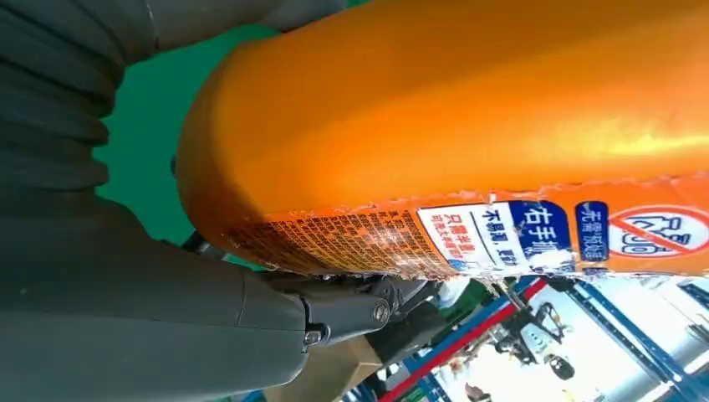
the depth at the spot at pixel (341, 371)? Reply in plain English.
From the lens, the spot at pixel (341, 371) is about 0.687 m away.
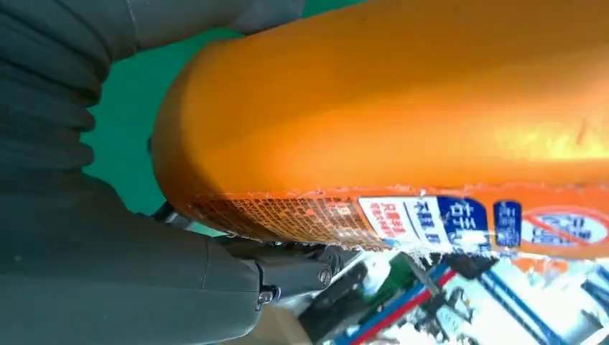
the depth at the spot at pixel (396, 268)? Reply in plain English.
From the lens, the spot at pixel (396, 268) is about 2.354 m away.
